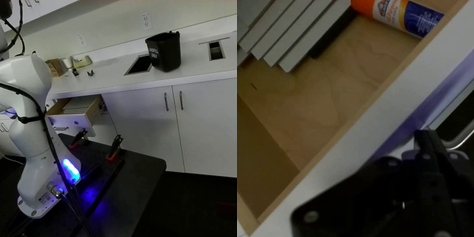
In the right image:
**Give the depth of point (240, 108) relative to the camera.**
28.4 cm

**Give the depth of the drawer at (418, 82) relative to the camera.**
12.5 cm

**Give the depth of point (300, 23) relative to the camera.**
25.8 cm

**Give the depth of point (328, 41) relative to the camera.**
26.2 cm

